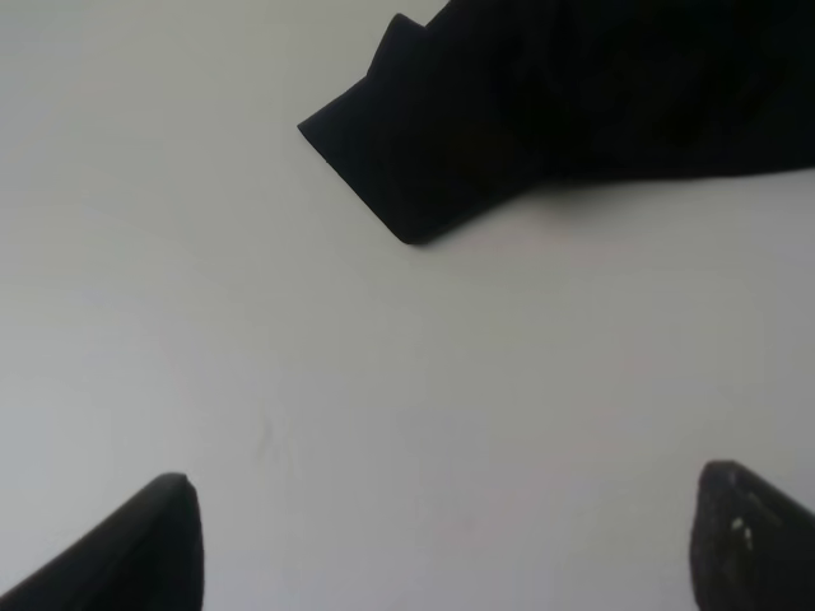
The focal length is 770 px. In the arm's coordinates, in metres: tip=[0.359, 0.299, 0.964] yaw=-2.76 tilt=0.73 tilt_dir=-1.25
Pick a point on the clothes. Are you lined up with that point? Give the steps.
Clothes: pixel (420, 153)
Going straight down, the gripper lands at: (396, 549)
Gap right in the picture: about 0.014 m
Gap up in the picture: about 0.202 m
Picture right, in the arm's axes = (cos(yaw), sin(yaw)) = (cos(-2.76), sin(-2.76)) = (-0.928, -0.372)
Picture up, in the arm's axes = (-sin(yaw), cos(yaw)) = (0.372, -0.928)
Move = gap right * picture right + gap up * picture up = 0.014 * (-0.928, -0.372) + 0.202 * (0.372, -0.928) = (0.062, -0.193) m
Target = tip + move = (0.359, 0.299) + (0.062, -0.193) = (0.421, 0.106) m
Length of the move = sqrt(0.062^2 + (-0.193)^2) = 0.203 m
Lined up (within 0.02 m)? 0.203 >= 0.02, so no
